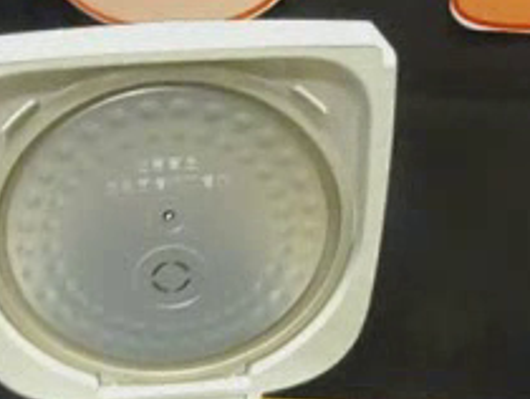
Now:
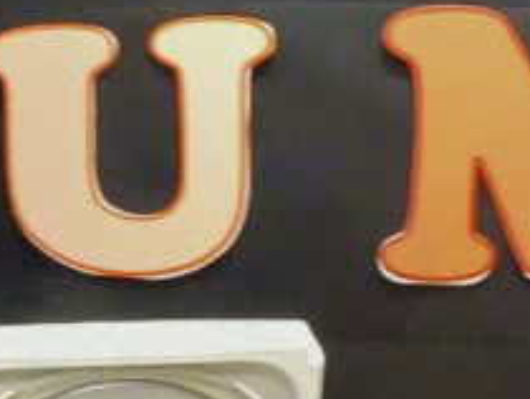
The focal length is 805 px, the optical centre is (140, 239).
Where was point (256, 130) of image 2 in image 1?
out of view
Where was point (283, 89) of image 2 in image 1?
out of view
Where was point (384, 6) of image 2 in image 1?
out of view
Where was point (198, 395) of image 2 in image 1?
[252, 101]
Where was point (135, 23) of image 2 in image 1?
out of view
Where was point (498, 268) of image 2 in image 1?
out of view
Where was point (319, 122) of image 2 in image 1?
out of view
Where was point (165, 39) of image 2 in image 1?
out of view
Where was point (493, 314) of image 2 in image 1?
out of view
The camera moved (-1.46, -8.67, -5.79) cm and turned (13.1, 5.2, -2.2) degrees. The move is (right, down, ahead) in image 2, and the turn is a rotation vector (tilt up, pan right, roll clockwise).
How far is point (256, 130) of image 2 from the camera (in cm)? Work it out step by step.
In image 1: out of view, so can't triangulate
Depth by eye ≈ 81.3 cm
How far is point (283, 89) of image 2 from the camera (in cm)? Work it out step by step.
In image 1: out of view, so can't triangulate
Depth by eye ≈ 80.0 cm
